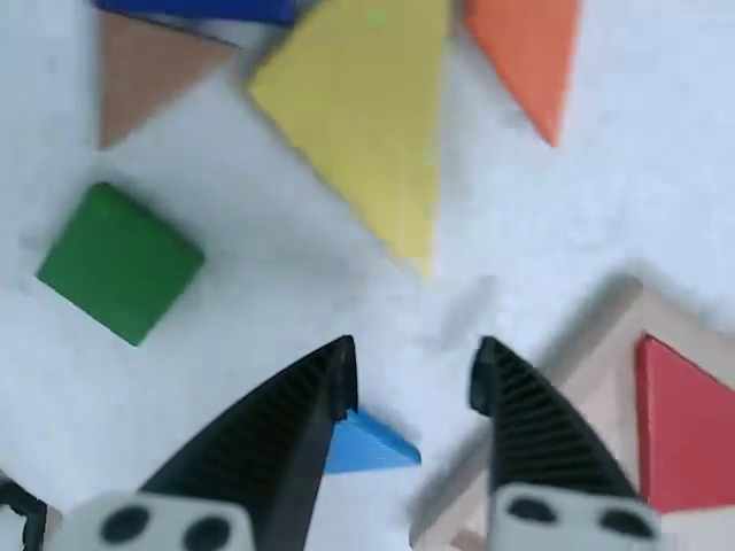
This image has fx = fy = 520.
Question: Does the gap between the lens and the light blue triangle at [368, 447] exceed 91 millimeters?
[A] Yes [B] No
Answer: A

Question: Estimate the distance from the camera to the orange triangle at [524, 45].
[A] 71 millimeters [B] 120 millimeters
Answer: B

Question: In this picture, how far from the camera is the spot at pixel [371, 179]?
[A] 95 millimeters [B] 136 millimeters [C] 193 millimeters [D] 275 millimeters
Answer: B

Question: How far from the camera would you say the spot at pixel [356, 39] is?
[A] 16 millimeters [B] 120 millimeters [C] 31 millimeters [D] 61 millimeters
Answer: B

Question: Let me check the distance from the orange triangle at [524, 45] to the light blue triangle at [368, 447].
[A] 128 millimeters [B] 191 millimeters [C] 284 millimeters
Answer: A

